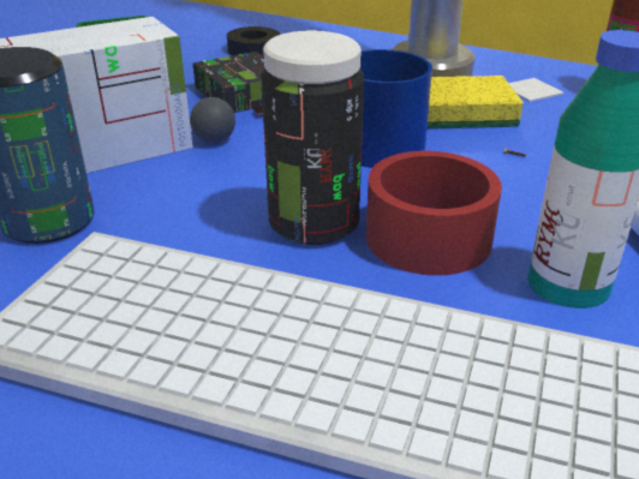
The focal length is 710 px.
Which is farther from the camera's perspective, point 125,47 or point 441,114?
point 441,114

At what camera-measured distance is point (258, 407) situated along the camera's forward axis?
1.177 feet

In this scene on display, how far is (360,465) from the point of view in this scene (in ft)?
1.10

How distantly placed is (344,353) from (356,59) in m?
0.19

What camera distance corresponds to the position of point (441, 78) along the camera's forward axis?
713 millimetres

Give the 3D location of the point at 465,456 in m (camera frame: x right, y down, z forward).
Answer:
(0.069, 0.103, 0.330)

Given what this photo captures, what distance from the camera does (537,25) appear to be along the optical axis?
3.460 ft

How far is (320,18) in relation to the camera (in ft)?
3.97

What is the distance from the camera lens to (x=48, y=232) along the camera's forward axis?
0.51m

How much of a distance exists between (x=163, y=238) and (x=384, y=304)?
0.18m

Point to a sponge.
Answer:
(473, 102)

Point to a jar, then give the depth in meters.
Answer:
(312,135), 0.456 meters

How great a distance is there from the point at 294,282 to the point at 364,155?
195 mm

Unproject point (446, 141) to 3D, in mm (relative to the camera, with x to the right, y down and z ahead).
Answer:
(118, -91, 653)

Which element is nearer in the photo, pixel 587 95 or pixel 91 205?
pixel 587 95

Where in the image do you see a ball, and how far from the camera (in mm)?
[213,120], 622 mm

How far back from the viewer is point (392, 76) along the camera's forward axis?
64.1 centimetres

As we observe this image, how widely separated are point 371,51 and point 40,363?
0.39 m

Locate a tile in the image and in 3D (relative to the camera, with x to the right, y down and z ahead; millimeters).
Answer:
(535, 90), at (230, -159, 750)

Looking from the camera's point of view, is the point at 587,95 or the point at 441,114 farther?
the point at 441,114

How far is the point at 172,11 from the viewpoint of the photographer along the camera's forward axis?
99.0 centimetres
